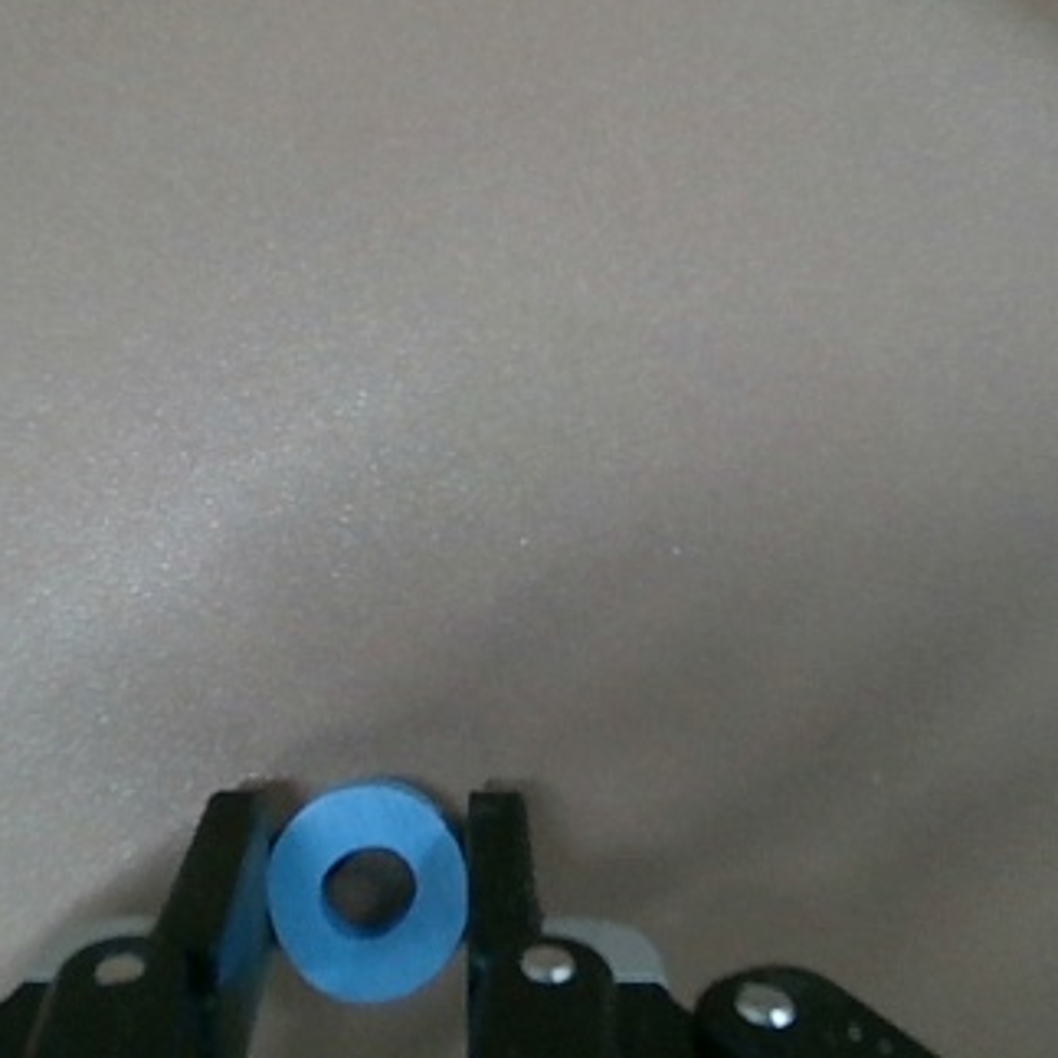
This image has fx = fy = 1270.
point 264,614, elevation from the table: 0.0 cm.
